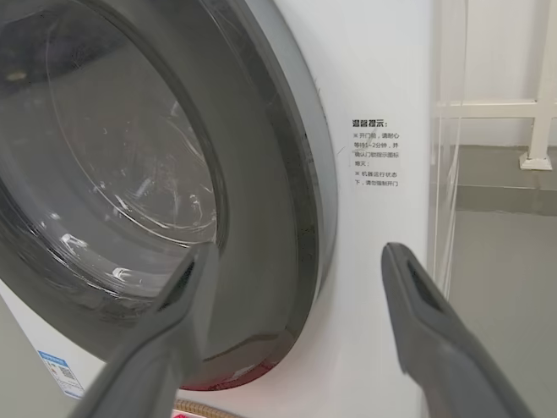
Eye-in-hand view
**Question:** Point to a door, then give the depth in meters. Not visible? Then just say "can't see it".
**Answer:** (271, 163), 0.27 m

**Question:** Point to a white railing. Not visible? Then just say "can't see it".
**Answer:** (548, 111)

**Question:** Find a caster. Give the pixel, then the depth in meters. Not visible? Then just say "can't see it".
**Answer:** can't see it

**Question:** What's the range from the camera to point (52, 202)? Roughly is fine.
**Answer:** About 0.51 m.

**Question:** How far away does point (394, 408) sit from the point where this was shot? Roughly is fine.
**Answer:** About 0.40 m.

